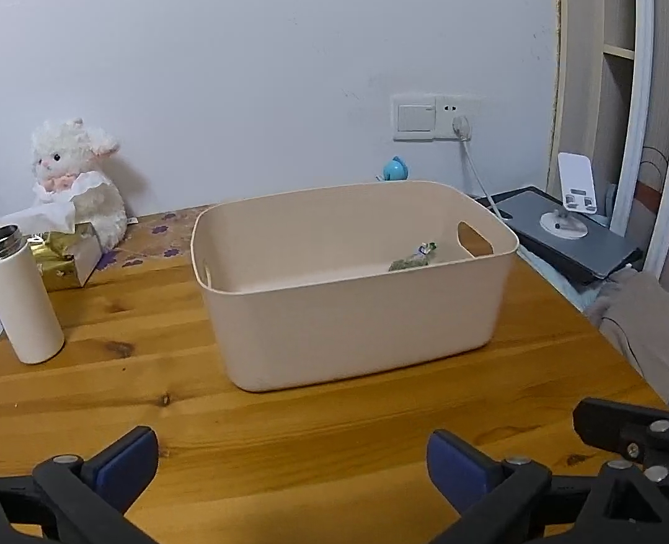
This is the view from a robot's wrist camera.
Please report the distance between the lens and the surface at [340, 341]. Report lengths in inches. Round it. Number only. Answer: 15
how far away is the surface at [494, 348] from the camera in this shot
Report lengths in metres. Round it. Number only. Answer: 0.46
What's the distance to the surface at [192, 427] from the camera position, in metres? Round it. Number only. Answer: 0.37
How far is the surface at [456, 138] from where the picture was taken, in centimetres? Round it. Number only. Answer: 89
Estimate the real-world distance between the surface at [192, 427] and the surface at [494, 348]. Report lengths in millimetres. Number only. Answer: 307
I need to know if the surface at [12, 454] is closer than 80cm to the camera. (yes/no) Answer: yes
